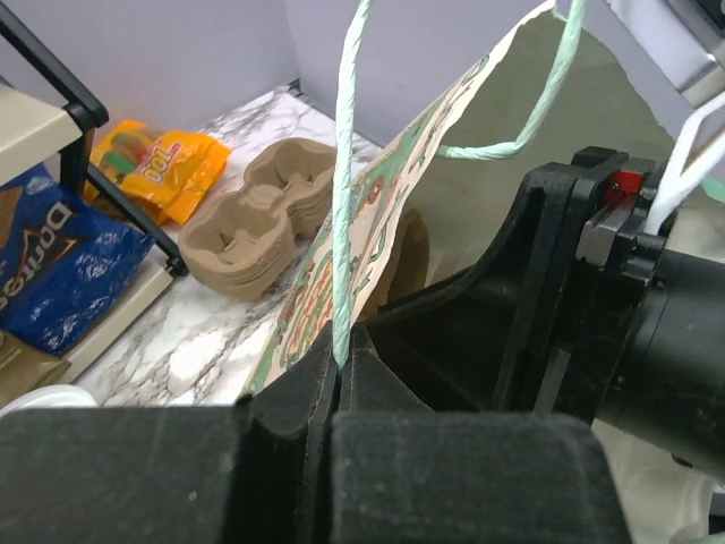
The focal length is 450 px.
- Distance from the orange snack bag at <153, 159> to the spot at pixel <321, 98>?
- ~34.6 centimetres
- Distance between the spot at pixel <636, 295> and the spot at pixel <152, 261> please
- Looks like 51.0 centimetres.
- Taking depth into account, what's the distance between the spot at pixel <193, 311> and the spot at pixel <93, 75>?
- About 36.8 centimetres, straight-line.
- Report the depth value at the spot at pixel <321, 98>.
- Roughly 80.8 centimetres from the viewpoint.
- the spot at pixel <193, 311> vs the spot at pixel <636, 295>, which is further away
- the spot at pixel <193, 311>
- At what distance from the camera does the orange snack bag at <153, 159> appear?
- The camera is 58.3 centimetres from the orange snack bag at <153, 159>.
